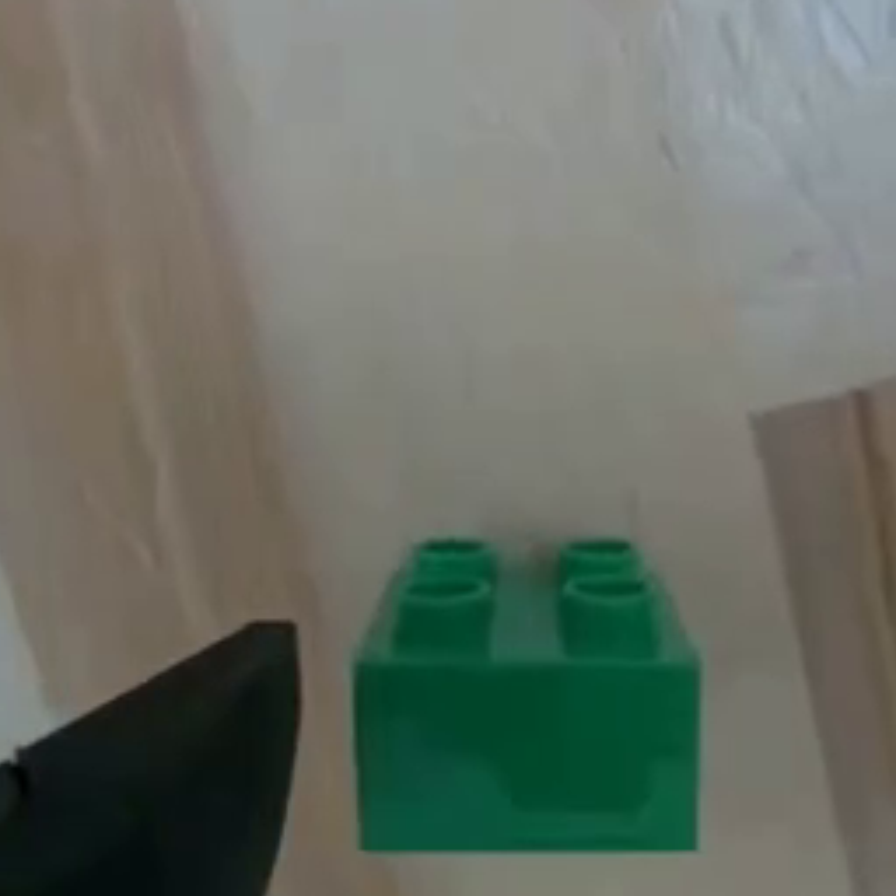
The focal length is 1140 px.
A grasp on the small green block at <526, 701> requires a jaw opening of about 3.2 cm.
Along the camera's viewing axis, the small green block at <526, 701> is 10.5 cm out.
